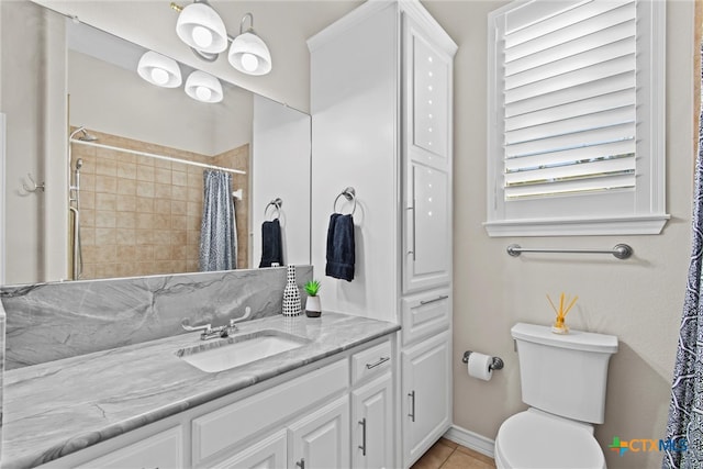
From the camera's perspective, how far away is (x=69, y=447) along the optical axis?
2.29 ft

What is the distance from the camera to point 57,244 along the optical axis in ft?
3.84

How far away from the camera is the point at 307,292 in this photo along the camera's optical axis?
191 cm

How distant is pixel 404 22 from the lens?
168 cm

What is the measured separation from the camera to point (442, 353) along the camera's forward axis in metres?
1.99

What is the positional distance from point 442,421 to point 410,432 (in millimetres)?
372

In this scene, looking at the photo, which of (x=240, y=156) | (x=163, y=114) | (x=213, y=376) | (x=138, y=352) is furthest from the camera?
(x=240, y=156)

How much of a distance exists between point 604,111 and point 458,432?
1895 mm

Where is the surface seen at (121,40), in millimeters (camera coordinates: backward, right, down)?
(-1321, -882, -745)

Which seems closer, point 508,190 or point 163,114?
point 163,114

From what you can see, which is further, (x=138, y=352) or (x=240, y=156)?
(x=240, y=156)

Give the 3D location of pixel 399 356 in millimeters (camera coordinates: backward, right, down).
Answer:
(-1658, 230, 586)

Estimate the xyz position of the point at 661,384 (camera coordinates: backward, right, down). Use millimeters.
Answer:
(-1508, 1357, 658)

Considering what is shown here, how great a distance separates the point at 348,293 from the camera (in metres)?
1.83

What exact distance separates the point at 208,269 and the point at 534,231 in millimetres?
1634

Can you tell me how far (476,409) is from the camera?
6.60 feet

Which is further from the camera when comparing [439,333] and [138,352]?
[439,333]

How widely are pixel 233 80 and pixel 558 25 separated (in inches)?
64.9

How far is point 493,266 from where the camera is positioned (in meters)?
1.95

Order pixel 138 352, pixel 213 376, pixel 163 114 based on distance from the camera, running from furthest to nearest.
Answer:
pixel 163 114 > pixel 138 352 > pixel 213 376

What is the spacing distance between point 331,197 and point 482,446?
1.67m

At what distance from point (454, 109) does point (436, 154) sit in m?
0.40

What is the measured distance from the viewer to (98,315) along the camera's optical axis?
4.00ft
